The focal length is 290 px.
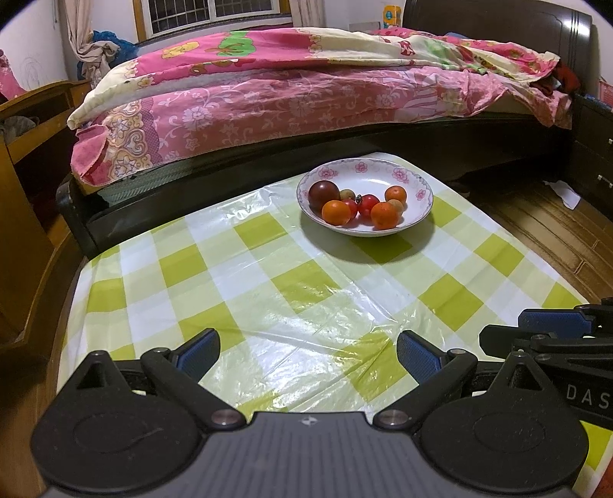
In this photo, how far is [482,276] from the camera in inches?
11.26

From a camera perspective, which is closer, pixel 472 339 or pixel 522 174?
pixel 472 339

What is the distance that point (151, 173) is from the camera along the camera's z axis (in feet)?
1.23

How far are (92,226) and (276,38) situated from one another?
458mm

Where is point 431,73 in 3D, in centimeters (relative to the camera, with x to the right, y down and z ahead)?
(26.5, -41.2, 46.8)

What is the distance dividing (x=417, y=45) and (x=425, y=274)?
61.0 centimetres

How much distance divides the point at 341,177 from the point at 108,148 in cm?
36.0

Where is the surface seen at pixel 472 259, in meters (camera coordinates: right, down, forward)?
(0.199, -0.007, 0.305)

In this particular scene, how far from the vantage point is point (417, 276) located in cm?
29.9

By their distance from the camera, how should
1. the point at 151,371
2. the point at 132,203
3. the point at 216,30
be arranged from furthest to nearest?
the point at 216,30 > the point at 132,203 > the point at 151,371

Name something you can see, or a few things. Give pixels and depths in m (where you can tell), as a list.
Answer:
- pink quilt (287,95): 0.385 m
- dark purple fruit (324,193): 0.350 m
- white flowered bowl (417,208)

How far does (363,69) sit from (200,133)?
31.5 cm

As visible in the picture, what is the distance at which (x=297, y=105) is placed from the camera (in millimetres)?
395

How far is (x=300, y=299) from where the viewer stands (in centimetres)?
28.9

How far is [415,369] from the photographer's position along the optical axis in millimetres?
118

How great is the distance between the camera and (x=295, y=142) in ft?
1.43

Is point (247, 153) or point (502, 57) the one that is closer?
point (247, 153)

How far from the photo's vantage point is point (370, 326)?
0.855ft
